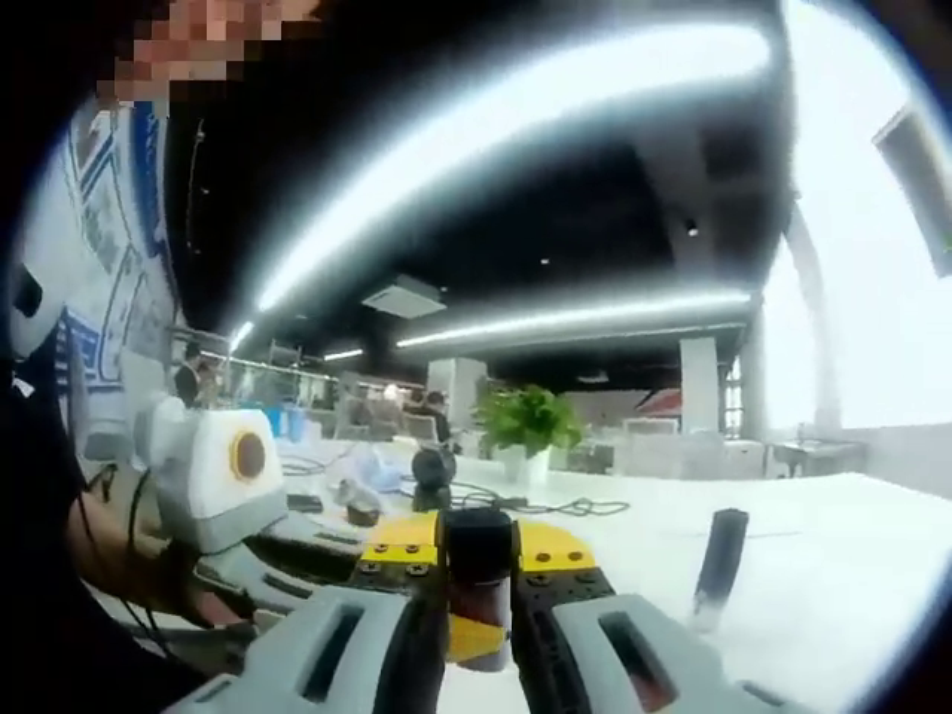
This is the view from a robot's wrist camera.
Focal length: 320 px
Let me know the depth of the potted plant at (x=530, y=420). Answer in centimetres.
89.9 cm

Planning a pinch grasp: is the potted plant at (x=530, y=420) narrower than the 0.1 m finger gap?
no

